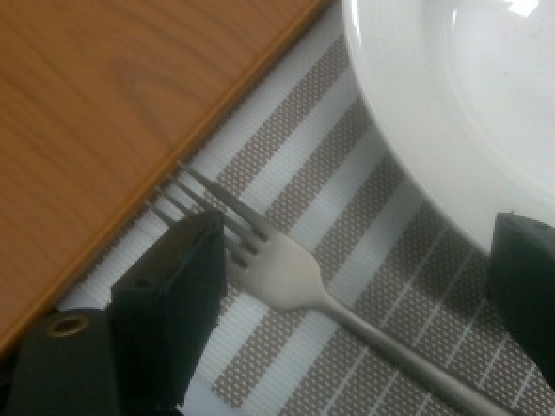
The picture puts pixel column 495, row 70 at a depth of 158 millimeters.
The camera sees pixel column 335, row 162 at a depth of 156 millimeters.
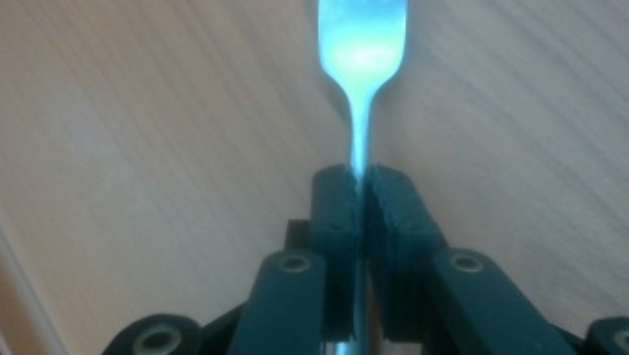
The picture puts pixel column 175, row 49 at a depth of 138 millimeters.
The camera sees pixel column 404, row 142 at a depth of 118 millimeters.
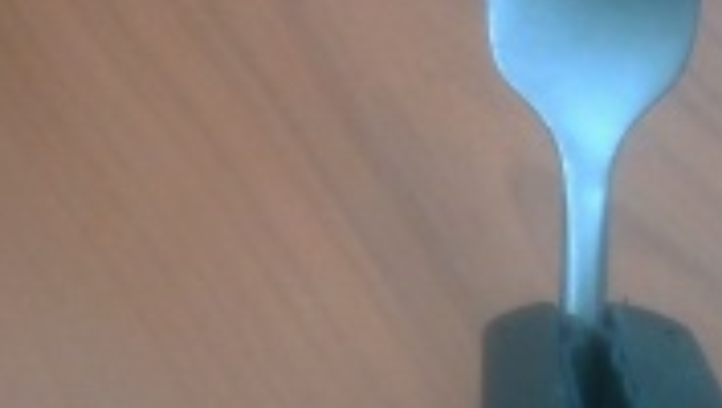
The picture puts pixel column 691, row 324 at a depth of 159 millimeters.
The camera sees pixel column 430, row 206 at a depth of 188 millimeters.
